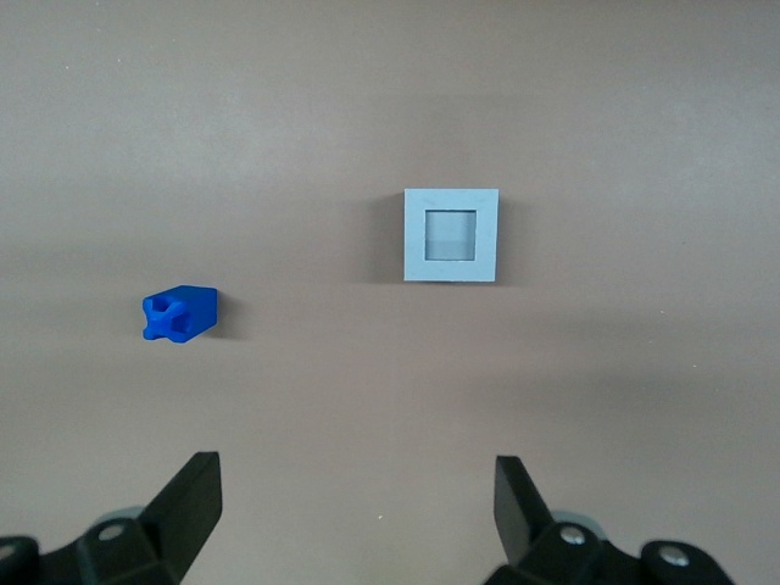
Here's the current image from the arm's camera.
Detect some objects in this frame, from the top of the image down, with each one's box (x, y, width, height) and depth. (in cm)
blue plastic block: [405, 189, 93, 93], 46.6 cm
blue plastic block: [143, 285, 75, 59], 48.5 cm

